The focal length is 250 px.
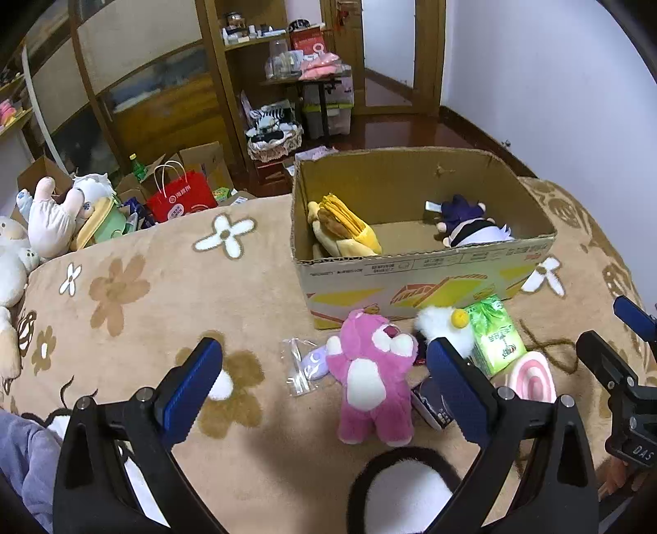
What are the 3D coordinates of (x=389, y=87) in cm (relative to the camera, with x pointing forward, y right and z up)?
(146.0, 46.7, 131.4)

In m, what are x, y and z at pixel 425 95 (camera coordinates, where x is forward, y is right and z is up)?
(1.480, 0.753, 1.302)

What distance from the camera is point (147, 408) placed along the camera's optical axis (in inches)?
2.15

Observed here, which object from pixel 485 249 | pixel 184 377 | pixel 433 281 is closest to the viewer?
pixel 184 377

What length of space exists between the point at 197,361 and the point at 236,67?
1.286 meters

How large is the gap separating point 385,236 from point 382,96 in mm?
1754

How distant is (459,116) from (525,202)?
1.789m

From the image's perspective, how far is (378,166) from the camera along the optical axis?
250 millimetres

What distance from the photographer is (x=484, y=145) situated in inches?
50.49

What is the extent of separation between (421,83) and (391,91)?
239 mm

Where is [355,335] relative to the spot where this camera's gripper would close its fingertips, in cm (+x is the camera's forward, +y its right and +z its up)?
(6.1, 2.4, -1.7)

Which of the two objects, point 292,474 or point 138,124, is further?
point 138,124

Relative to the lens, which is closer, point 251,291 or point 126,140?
point 251,291

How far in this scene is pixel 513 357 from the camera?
0.563ft

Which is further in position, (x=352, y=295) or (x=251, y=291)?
(x=251, y=291)

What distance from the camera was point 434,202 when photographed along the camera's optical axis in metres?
0.288

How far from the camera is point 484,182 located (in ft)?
0.851

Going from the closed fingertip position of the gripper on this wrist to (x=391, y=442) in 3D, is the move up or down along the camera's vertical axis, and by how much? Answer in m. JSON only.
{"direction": "down", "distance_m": 0.093}

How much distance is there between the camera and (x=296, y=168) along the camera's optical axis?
0.230 metres

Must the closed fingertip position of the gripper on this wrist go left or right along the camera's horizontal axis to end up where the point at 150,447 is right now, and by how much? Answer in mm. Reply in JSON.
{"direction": "left", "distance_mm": 45}

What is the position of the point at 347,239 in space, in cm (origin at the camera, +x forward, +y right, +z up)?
(22.6, 2.0, 2.6)

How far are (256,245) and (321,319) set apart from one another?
14.5 cm

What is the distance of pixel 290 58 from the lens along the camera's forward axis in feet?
2.655

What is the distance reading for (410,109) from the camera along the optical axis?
157.4 centimetres

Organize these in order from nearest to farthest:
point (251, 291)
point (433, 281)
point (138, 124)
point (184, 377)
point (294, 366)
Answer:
1. point (184, 377)
2. point (433, 281)
3. point (294, 366)
4. point (251, 291)
5. point (138, 124)

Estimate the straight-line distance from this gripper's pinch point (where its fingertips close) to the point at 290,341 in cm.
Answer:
11.6

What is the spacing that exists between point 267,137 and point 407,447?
45.48 inches
